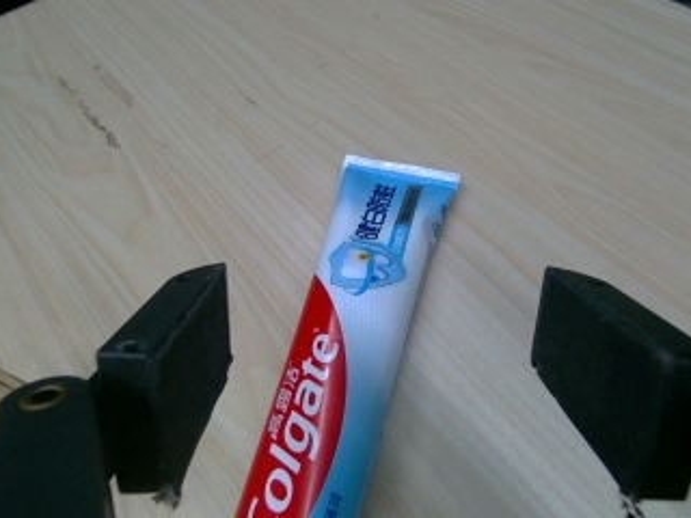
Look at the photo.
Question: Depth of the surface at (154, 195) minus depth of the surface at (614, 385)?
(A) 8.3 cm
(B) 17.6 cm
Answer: (B)

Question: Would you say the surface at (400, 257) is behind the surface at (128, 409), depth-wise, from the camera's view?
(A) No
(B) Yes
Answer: (B)

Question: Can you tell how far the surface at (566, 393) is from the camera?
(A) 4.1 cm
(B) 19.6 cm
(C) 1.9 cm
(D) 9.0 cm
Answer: (D)

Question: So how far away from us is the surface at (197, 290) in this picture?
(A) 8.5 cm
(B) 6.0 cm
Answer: (A)

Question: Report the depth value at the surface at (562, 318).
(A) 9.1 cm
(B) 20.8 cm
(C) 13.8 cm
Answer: (A)

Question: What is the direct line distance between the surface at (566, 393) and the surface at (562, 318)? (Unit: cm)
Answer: 1.4 cm

